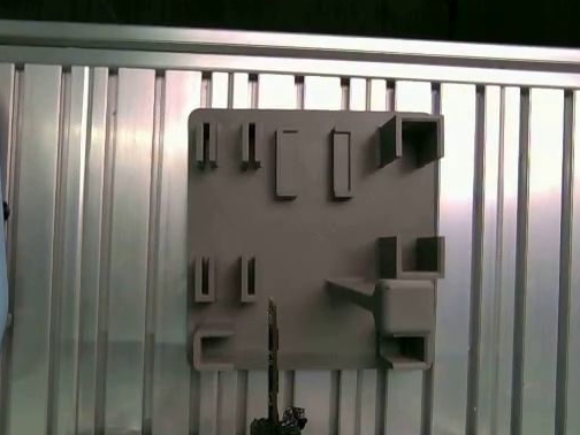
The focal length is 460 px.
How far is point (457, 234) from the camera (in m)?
0.387
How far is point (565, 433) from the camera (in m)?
0.388
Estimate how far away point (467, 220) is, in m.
0.388
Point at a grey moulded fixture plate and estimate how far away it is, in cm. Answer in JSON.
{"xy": [313, 204], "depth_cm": 37.8}
